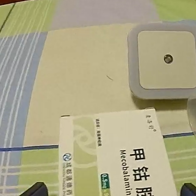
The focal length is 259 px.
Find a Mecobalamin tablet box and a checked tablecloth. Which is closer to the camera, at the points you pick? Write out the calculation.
Mecobalamin tablet box: pixel (120, 179), depth ≈ 15.1 cm
Checked tablecloth: pixel (0, 83), depth ≈ 24.3 cm
Depths: 15.1 < 24.3
Answer: Mecobalamin tablet box
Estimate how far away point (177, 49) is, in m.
0.200
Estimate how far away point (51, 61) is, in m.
0.260
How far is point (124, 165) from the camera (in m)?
0.157
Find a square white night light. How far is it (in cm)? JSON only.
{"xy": [167, 64], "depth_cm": 20.0}
